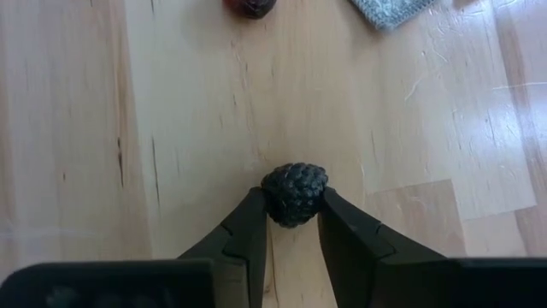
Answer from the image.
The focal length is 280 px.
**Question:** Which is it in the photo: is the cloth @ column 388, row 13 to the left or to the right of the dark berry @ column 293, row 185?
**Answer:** right

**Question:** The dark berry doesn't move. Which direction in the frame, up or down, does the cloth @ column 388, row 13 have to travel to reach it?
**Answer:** down

